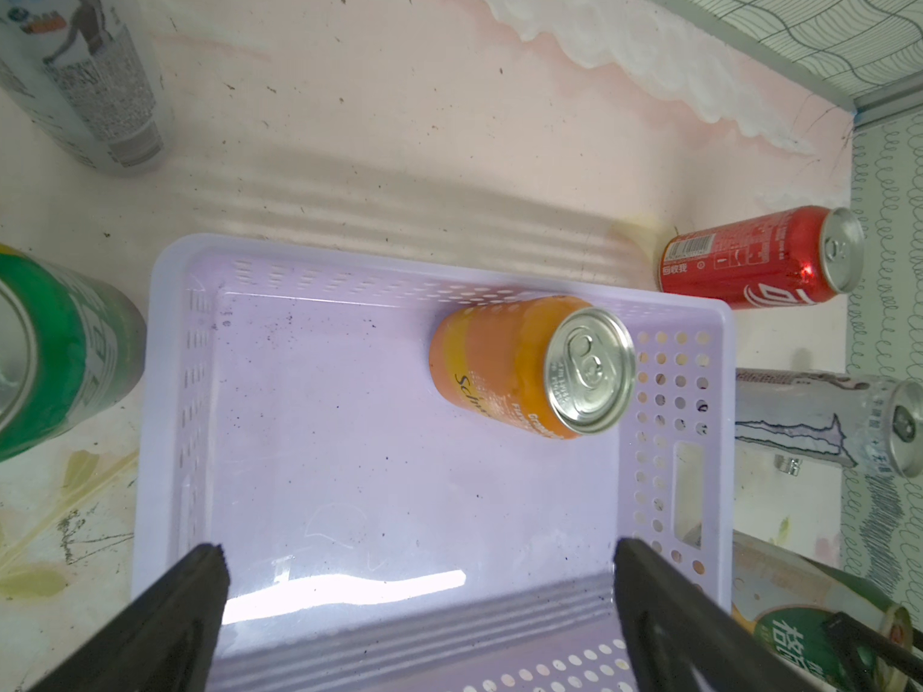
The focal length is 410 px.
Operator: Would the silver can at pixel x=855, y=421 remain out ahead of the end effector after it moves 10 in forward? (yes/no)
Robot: no
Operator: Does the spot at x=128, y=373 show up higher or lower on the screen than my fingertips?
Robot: higher
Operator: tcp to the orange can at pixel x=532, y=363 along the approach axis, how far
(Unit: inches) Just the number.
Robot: 3.6
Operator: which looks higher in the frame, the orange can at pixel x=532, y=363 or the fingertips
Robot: the orange can at pixel x=532, y=363
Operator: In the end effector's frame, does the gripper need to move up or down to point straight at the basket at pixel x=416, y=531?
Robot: down
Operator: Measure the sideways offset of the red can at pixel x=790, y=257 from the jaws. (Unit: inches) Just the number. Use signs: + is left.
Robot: -9.8
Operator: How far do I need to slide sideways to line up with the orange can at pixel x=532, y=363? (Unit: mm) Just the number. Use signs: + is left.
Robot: -49
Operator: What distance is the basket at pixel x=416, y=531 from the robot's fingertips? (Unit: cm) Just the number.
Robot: 19.2
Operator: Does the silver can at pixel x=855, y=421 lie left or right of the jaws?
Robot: right
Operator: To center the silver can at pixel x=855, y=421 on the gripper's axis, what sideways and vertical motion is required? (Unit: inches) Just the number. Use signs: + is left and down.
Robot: [-10.2, 2.5]
